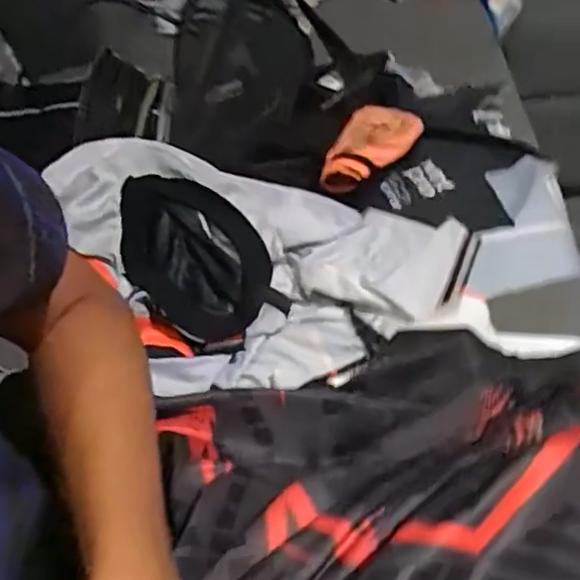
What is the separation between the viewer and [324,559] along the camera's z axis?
1.048ft

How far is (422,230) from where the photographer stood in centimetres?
66.9

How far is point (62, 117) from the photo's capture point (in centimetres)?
85.4

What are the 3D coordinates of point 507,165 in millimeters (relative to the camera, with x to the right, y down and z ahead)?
(273, -151, 742)

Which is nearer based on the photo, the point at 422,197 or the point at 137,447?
the point at 137,447

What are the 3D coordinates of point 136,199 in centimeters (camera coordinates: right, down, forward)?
(-14.8, -8.5, 68.8)

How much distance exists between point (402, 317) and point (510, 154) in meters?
0.29

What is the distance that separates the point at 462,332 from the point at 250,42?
24.19 inches

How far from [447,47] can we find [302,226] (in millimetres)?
578

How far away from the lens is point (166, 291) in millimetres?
621

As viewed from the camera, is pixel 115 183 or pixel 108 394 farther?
pixel 115 183

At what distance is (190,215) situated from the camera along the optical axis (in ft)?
2.18

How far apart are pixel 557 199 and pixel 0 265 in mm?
585

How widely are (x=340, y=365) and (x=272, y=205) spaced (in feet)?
0.64

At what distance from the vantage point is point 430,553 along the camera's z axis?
308mm

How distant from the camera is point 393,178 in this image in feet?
2.47

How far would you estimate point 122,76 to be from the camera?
0.93m

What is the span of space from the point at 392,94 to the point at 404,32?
1.038 ft

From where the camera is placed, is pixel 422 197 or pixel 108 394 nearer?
pixel 108 394

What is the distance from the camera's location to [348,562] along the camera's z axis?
1.085 feet

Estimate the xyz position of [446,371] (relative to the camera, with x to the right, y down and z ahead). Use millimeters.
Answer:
(135, 71, 499)
